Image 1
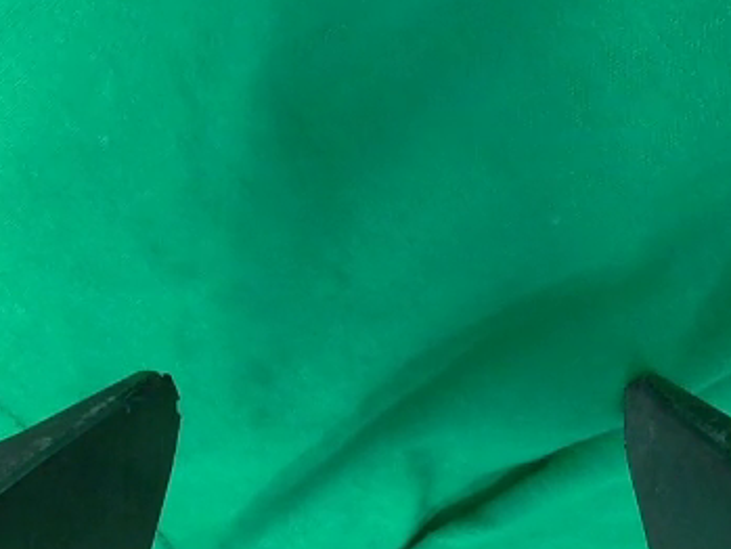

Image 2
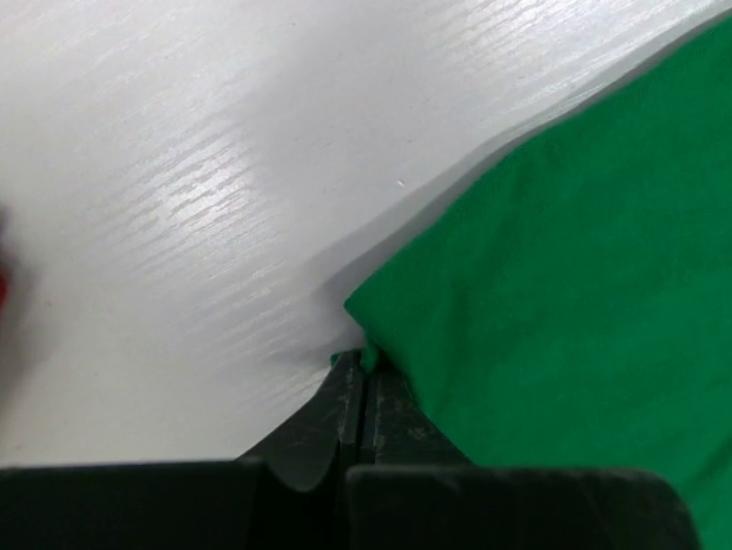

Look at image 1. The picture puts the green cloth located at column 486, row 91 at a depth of 14.3 centimetres.
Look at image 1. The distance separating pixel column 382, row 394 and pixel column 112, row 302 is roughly 6.3 centimetres.
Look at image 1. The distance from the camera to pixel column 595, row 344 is 16.1 centimetres.
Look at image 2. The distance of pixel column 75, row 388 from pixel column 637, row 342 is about 15.7 centimetres.
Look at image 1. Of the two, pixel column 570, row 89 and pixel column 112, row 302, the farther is pixel column 112, row 302.
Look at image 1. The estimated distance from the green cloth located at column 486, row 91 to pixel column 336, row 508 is 10.7 centimetres.
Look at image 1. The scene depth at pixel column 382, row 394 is 18.1 centimetres.
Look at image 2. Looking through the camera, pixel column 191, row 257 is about 14.0 centimetres away.
